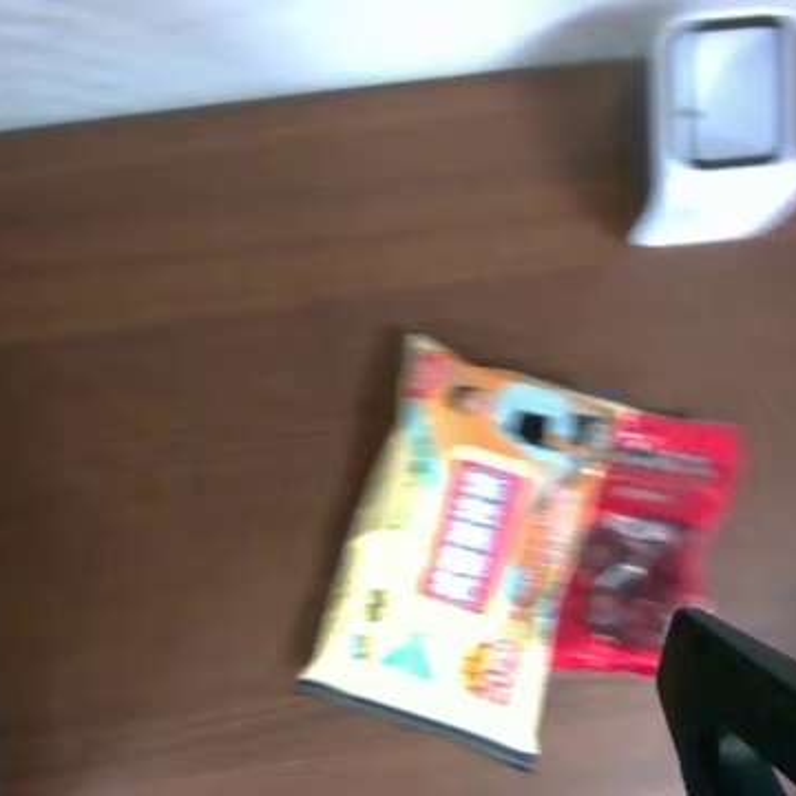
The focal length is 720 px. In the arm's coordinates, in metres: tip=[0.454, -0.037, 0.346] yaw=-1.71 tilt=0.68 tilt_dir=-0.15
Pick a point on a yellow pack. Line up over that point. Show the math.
Yellow pack: pixel (432, 655)
Going straight down, the gripper lands at: (305, 580)
Error right in the image ≈ 0.072 m
Error up in the image ≈ -0.040 m
Image right, in the arm's axes = (cos(yaw), sin(yaw)) = (cos(-1.71), sin(-1.71)) = (-0.139, -0.990)
Image up, in the arm's axes = (-sin(yaw), cos(yaw)) = (0.990, -0.139)
Move = error right × image right + error up × image up = 0.072 × (-0.139, -0.990) + (-0.040) × (0.990, -0.139) = (-0.050, -0.066) m
Target = tip + move = (0.454, -0.037) + (-0.050, -0.066) = (0.404, -0.103) m
Distance to move = √((-0.050)² + (-0.066)²) = 0.083 m
Lined up before the move (within 0.02 m)? 0.083 ≥ 0.02, so no
